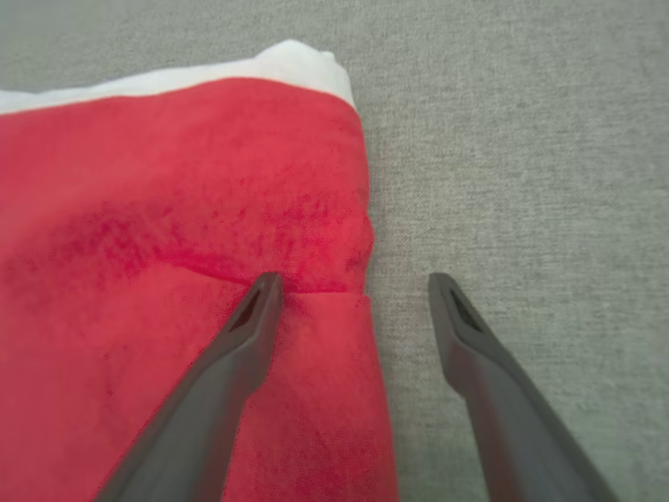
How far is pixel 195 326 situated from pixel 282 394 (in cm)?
2.9

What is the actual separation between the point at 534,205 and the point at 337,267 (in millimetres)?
65

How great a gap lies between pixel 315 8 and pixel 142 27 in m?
0.095

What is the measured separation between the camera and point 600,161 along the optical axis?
4.47 inches

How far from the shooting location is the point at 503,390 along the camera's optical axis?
0.223ft

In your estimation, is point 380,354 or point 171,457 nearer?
point 171,457

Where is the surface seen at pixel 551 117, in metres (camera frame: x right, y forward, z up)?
(0.073, 0.122, 0.045)

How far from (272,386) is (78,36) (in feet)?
0.741

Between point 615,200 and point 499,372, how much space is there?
0.076 meters

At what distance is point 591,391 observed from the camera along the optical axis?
0.312 ft

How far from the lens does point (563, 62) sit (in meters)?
0.128

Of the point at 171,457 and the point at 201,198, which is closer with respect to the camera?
the point at 171,457

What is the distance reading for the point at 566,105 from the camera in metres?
0.122

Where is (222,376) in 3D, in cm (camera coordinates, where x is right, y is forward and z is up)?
(-2.2, 7.4, -2.5)

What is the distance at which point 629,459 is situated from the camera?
0.292 ft

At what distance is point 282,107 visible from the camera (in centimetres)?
10.4

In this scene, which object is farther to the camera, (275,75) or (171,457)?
(275,75)

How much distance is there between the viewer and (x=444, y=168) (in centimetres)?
12.3

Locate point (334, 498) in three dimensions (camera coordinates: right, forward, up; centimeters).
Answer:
(0.0, 8.9, -6.1)

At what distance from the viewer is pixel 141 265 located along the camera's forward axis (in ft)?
0.331

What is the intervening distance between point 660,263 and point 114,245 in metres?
0.153
